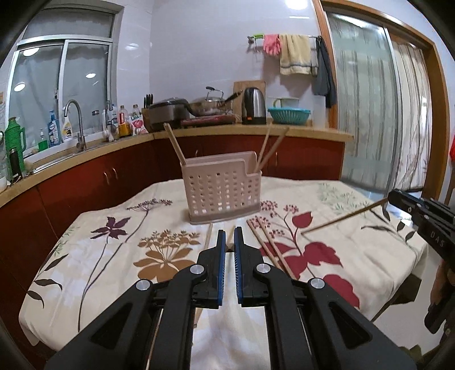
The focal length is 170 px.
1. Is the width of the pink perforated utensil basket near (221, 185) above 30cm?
No.
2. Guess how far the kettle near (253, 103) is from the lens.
87.3cm.
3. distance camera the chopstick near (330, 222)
37.0cm.
